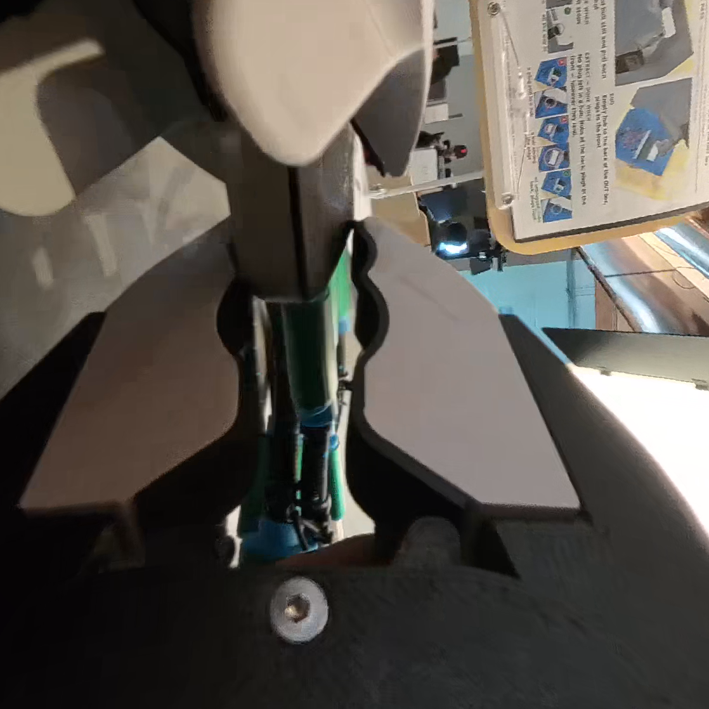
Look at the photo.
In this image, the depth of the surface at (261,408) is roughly 15.4 cm.
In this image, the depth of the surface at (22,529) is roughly 6.2 cm.
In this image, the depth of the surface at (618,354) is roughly 66.2 cm.
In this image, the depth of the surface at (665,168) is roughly 55.2 cm.
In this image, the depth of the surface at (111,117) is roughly 8.3 cm.
